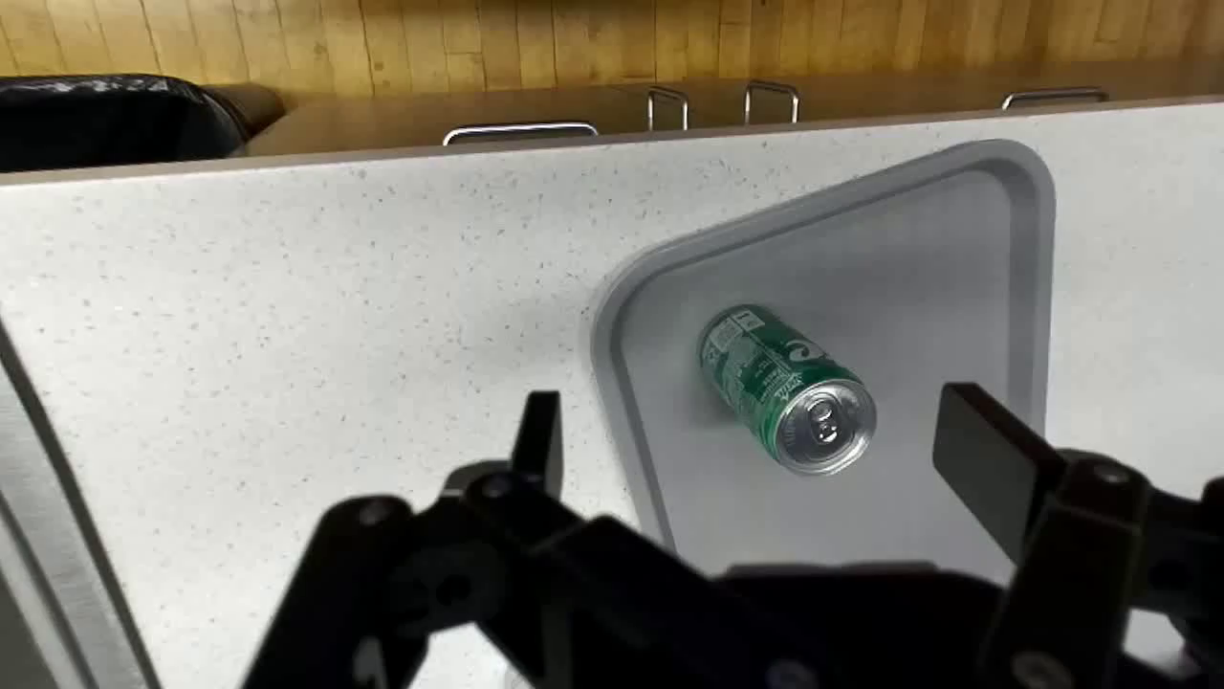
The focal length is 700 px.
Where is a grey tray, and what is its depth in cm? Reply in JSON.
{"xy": [899, 261], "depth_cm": 43.7}
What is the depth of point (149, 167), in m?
0.322
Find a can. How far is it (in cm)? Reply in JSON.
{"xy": [797, 395], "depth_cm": 32.4}
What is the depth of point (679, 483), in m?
0.458
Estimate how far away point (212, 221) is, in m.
0.327
